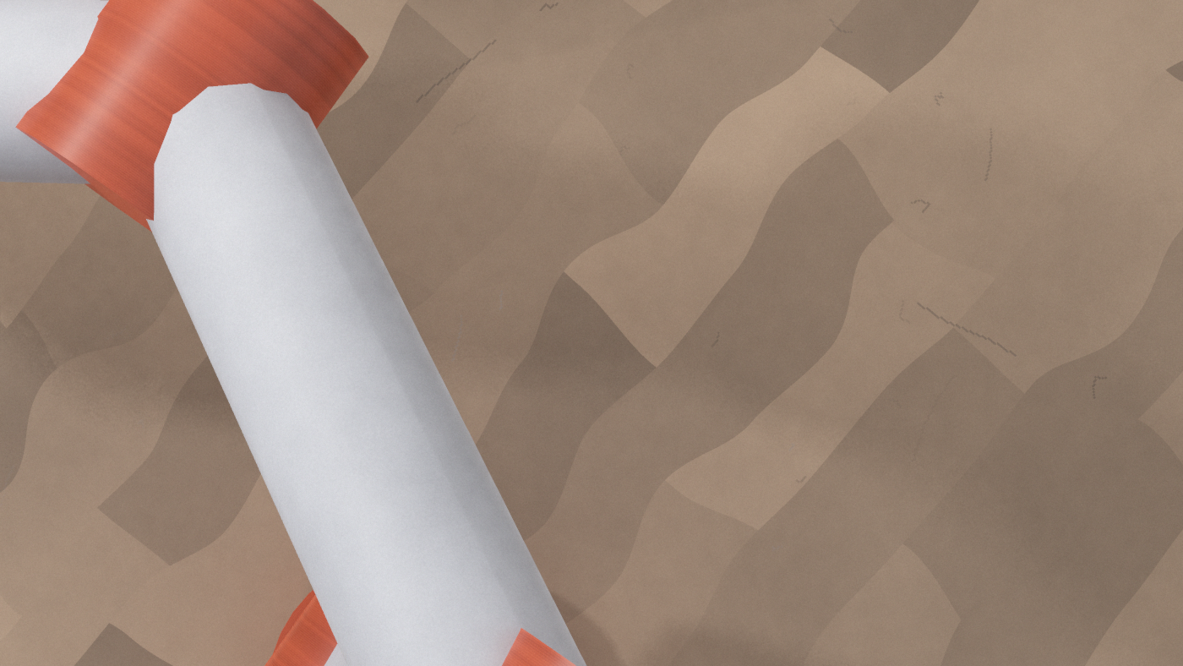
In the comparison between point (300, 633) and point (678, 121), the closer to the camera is point (300, 633).
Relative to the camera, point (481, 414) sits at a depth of 42.7 inches.
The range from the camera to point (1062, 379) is 42.7 inches.
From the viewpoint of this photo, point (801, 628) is 42.2 inches away.
